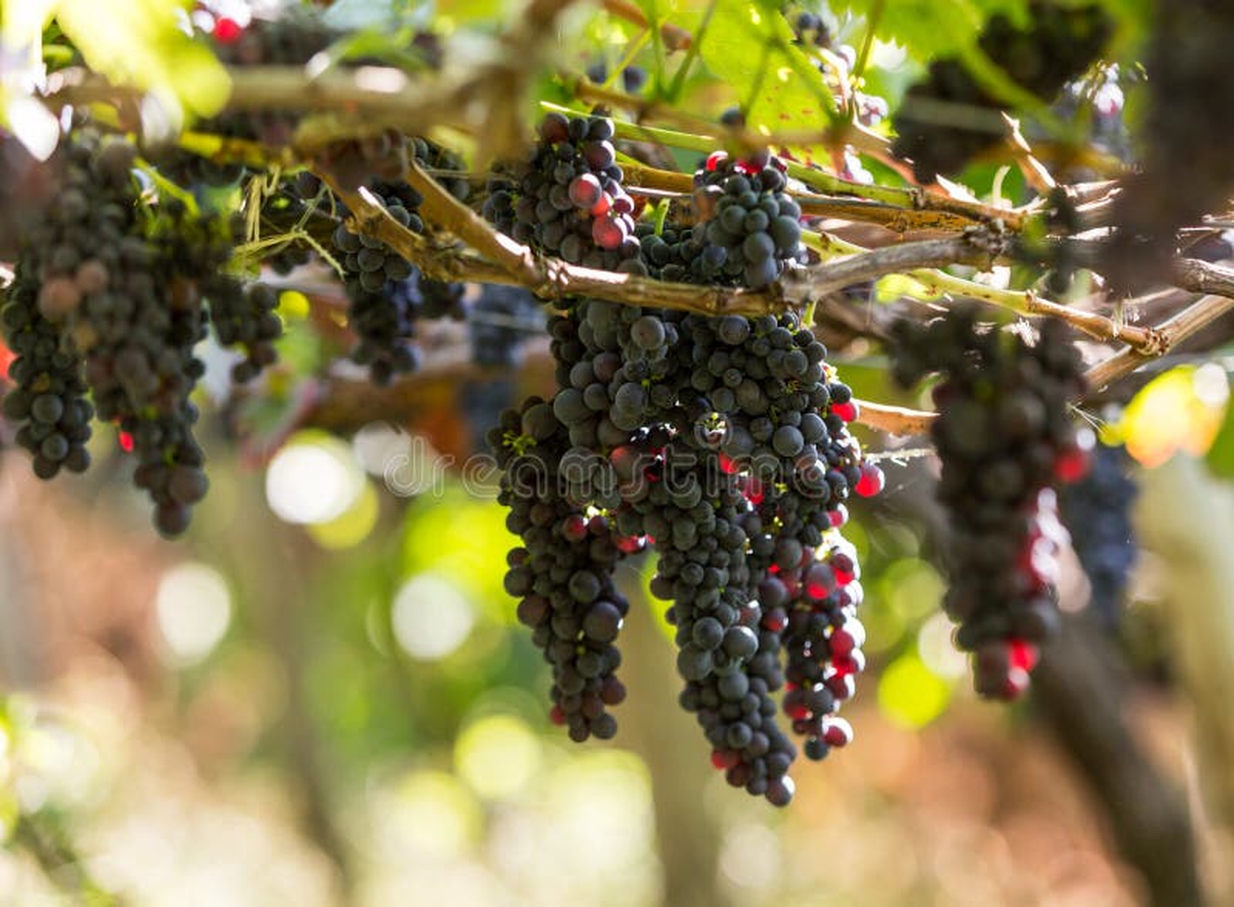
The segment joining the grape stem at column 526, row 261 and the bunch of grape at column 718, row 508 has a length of 12.3 centimetres.
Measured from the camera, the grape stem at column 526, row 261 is 66.4 centimetres away.
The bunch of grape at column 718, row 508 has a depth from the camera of 70.3 centimetres.
